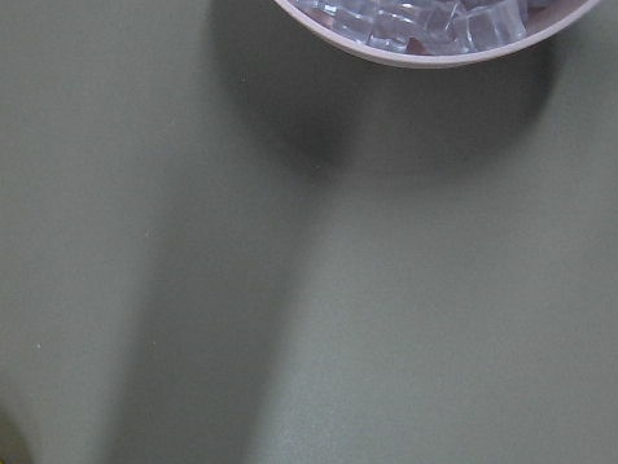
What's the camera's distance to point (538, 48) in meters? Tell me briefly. Relative to the camera, point (538, 48) sits at a depth of 0.343 m.
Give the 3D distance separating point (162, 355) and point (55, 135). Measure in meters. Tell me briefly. Measured point to point, point (162, 355) and point (55, 135) are 0.148 m apart.
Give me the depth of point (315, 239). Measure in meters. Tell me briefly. The camera is separated from point (315, 239) by 0.354 m.
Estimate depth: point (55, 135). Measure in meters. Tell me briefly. From the lens, point (55, 135) is about 0.362 m away.
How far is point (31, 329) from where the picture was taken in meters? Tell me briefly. Relative to the camera, point (31, 329) sits at a depth of 0.368 m.
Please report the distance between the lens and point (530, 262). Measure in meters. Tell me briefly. The camera is separated from point (530, 262) by 0.347 m.
